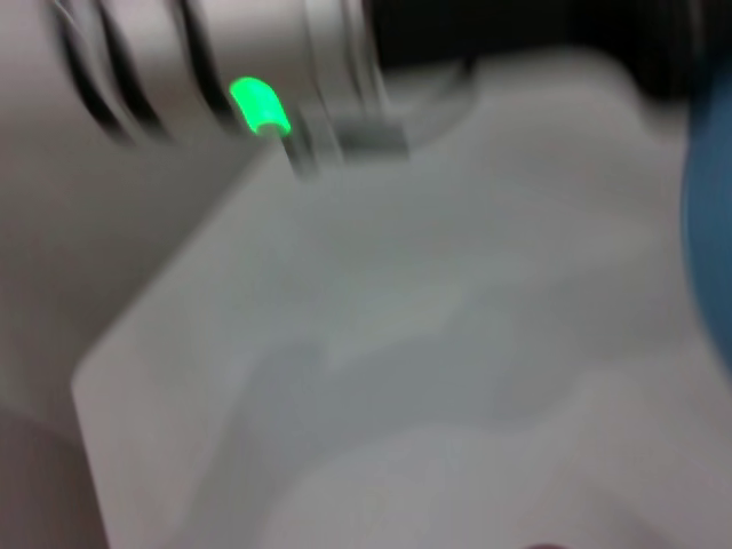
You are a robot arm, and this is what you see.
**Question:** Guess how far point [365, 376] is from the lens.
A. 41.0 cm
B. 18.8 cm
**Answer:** A.

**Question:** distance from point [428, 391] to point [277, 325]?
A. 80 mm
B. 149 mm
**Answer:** B.

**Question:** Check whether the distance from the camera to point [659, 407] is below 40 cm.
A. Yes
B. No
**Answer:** A.

